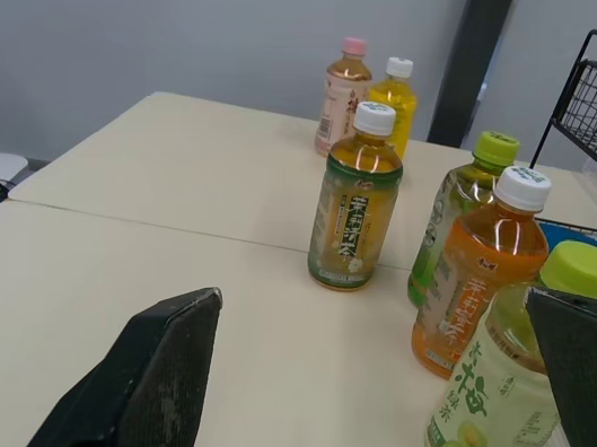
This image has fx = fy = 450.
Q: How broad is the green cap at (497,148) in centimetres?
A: 2.8cm
